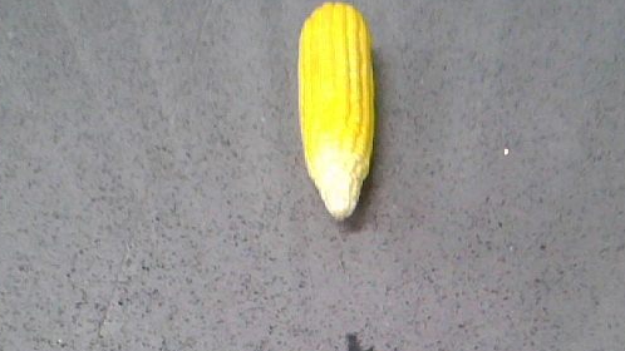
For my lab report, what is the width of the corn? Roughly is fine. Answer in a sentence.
The true width of the corn is 5 centimeters.
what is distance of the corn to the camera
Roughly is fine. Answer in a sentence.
The photo places the corn at a depth of 39 centimeters.
